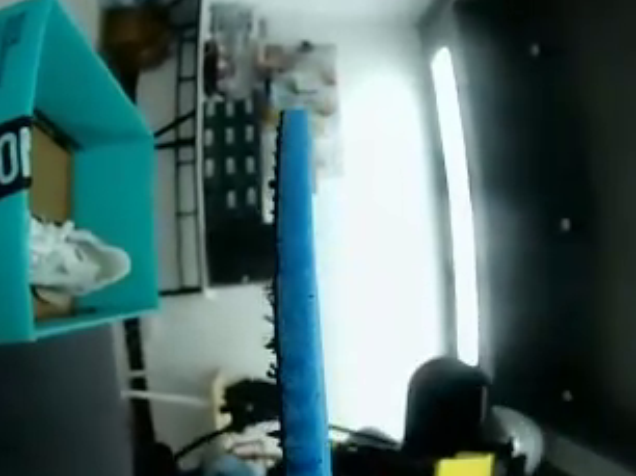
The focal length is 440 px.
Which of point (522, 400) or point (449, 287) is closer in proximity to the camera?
point (522, 400)

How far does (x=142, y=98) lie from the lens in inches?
125.89

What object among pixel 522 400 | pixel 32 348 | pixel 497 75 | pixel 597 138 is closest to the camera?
pixel 32 348

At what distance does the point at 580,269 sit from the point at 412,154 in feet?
5.180

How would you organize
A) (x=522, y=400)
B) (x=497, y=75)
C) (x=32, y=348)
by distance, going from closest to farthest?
(x=32, y=348)
(x=522, y=400)
(x=497, y=75)

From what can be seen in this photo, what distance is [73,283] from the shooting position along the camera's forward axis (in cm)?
47.0

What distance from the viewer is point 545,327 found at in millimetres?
3015

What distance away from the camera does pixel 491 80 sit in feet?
10.472

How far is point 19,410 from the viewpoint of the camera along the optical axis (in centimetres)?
41.6

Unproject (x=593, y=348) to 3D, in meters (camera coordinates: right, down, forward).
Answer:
(1.941, 0.684, 2.583)

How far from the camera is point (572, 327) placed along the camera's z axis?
283.2cm

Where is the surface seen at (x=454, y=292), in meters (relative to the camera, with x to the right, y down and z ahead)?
(1.091, 0.410, 3.392)

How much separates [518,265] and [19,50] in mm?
3321

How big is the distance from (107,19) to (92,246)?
2.983 metres

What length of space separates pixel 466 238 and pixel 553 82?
1492mm

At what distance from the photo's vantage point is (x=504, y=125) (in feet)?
10.395

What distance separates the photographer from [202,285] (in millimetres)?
2647

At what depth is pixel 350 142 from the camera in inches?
132.91

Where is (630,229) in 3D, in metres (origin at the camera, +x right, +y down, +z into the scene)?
(1.958, -0.159, 2.279)

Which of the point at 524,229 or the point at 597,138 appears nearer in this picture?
the point at 597,138

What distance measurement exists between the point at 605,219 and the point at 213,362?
2946 mm

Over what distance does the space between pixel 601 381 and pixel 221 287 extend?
2.662 meters

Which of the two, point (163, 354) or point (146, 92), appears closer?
point (163, 354)
